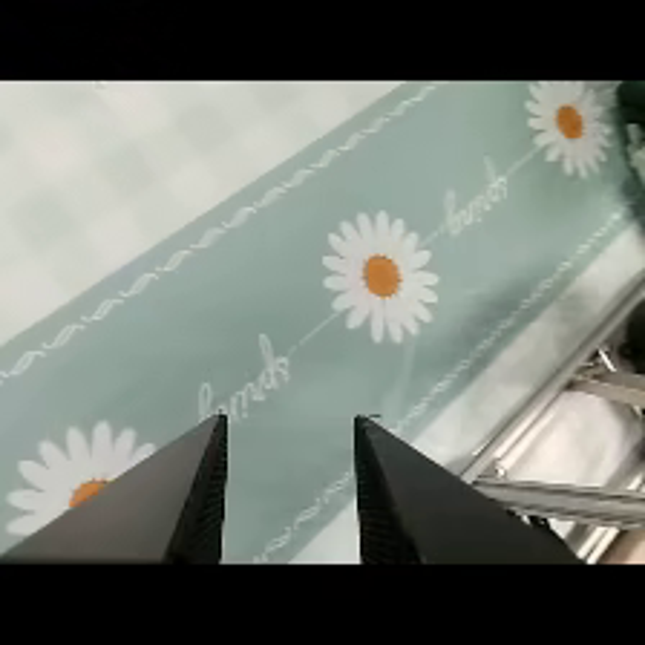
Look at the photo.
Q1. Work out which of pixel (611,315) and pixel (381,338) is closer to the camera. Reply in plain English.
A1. The nearer one is pixel (381,338).

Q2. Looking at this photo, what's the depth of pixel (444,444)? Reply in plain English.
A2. 60.9 centimetres, roughly.

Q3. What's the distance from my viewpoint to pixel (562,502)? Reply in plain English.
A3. Its depth is about 51.7 centimetres.

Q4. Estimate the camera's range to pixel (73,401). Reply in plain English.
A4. Maybe 49.3 centimetres.

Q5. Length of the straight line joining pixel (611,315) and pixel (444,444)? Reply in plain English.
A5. It comes to 25.1 centimetres.

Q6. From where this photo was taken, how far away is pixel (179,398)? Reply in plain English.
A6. It's 52.3 centimetres away.

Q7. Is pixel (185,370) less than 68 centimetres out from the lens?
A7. yes

